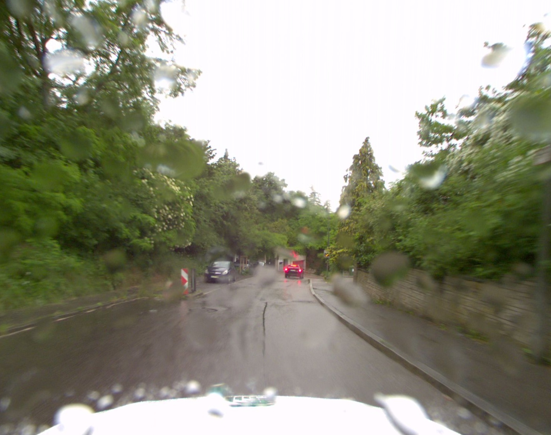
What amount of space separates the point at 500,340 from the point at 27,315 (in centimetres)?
998

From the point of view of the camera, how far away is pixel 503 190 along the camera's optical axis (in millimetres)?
6976

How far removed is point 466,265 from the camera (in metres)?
8.37

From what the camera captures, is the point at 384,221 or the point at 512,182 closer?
the point at 512,182

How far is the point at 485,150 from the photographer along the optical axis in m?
7.92

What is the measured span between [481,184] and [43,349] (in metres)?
11.6

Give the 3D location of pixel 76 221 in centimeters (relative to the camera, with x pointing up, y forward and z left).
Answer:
(-15, 1310, 750)

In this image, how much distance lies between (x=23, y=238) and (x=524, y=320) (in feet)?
43.9

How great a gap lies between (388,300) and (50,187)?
1158 cm

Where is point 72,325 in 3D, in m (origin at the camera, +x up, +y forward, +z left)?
(-3.61, 11.52, 6.95)

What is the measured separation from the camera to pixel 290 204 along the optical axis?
247 ft

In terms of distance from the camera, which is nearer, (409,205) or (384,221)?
(384,221)

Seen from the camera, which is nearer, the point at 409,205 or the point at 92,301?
the point at 92,301

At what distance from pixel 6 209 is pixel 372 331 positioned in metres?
13.0

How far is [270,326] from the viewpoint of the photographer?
8.31 meters

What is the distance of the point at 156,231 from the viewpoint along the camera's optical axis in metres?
18.0

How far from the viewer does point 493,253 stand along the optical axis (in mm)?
7035

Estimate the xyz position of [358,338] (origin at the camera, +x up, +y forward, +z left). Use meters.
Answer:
(-2.40, 7.28, -1.62)

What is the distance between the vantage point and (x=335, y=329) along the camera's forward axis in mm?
8294

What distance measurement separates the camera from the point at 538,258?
5387mm

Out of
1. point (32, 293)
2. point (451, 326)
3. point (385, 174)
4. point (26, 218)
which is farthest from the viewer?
point (385, 174)

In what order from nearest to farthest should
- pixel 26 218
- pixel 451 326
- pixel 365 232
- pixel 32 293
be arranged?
pixel 451 326 → pixel 32 293 → pixel 26 218 → pixel 365 232

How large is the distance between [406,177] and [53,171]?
11.2m
